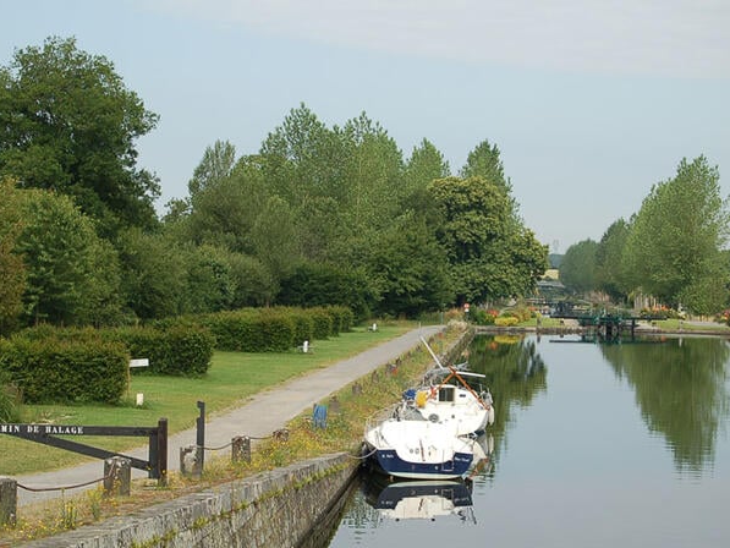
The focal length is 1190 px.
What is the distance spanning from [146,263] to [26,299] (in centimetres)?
1490

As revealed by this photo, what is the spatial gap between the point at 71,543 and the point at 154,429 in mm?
5029

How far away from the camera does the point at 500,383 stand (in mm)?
55871

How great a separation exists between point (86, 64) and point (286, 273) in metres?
25.3

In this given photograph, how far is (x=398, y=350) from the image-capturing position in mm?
60121

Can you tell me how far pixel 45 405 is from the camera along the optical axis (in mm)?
30176

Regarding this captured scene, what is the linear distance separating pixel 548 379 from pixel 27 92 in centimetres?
2904

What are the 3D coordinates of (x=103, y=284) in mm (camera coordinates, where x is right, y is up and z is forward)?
(-10852, -431, 49297)

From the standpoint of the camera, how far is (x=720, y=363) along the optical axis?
7066 cm

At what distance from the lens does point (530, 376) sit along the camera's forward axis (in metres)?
61.4

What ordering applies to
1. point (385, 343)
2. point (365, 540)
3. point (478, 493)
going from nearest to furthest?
point (365, 540) → point (478, 493) → point (385, 343)

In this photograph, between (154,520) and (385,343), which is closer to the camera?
(154,520)

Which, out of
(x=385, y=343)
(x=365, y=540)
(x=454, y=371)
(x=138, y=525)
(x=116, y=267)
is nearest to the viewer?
(x=138, y=525)

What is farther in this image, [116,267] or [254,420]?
[116,267]

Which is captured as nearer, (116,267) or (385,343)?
(116,267)

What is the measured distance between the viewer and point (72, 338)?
3383 cm

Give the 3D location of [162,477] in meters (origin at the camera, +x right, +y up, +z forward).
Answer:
(-2.96, -2.97, 17.37)

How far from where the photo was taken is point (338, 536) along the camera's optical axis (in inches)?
916

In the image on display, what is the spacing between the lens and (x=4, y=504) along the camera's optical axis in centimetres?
1338

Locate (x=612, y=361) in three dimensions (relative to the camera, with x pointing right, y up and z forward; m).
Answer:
(15.41, -5.46, 74.59)

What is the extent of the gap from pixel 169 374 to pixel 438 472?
14.4 m

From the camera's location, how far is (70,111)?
5644 cm

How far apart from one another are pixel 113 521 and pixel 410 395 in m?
23.1
